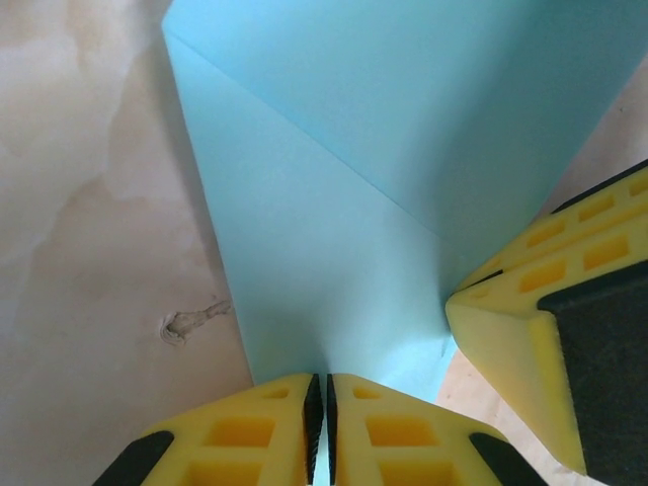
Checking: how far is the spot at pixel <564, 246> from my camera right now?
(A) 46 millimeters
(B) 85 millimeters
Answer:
B
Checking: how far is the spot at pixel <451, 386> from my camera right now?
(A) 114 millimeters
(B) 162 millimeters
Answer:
A
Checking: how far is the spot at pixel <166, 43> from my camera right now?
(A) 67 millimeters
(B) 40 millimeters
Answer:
A
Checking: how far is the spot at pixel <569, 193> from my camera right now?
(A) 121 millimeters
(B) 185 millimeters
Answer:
A
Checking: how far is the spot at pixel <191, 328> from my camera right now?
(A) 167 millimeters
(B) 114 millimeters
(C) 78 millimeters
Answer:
C
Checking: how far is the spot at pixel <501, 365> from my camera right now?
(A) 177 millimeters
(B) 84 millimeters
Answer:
B
